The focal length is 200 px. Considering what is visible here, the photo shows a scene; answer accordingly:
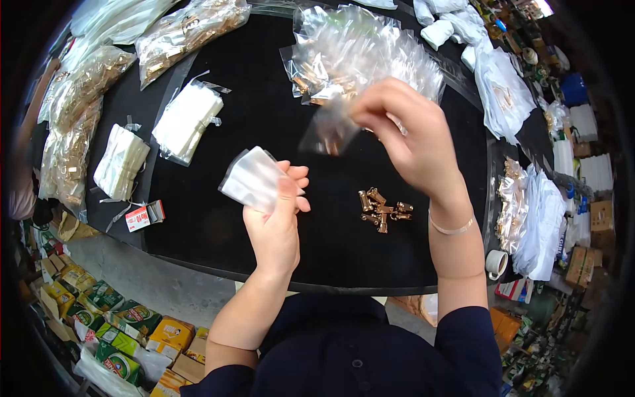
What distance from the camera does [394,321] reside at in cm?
121.4

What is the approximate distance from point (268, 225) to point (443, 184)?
17.6 centimetres

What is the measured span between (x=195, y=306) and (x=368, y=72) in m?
1.319

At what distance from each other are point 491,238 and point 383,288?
0.373 m

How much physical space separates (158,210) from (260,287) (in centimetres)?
18.1

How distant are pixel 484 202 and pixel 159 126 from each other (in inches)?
25.85

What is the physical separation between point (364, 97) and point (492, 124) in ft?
1.490

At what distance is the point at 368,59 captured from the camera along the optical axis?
0.253 m

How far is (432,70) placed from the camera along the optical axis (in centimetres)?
28.4

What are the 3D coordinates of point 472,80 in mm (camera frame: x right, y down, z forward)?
(435, -354, 372)

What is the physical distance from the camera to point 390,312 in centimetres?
117.6

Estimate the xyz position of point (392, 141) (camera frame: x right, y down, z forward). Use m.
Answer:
(0.063, -0.055, 0.164)

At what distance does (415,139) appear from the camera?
14.2 cm

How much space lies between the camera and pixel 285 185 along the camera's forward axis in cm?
20.1

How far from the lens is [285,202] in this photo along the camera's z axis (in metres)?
0.208

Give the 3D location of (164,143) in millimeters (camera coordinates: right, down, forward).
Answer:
(-210, -82, 203)

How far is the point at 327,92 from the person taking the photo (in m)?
0.262

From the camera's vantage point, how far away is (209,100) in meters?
0.211
